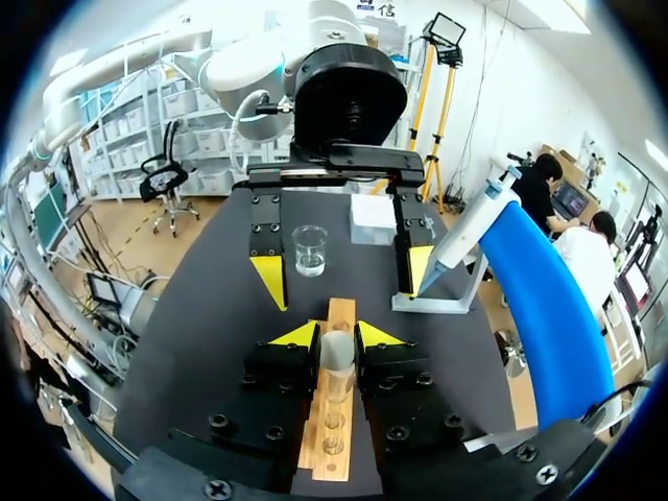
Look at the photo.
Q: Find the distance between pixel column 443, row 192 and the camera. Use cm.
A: 239.6 cm
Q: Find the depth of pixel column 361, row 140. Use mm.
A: 150 mm
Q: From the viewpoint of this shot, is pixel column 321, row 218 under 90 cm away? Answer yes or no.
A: yes
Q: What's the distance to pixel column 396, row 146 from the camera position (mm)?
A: 2008 mm
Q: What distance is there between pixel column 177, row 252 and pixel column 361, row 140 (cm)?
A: 184.8 cm
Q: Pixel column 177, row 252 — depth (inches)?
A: 56.7 in
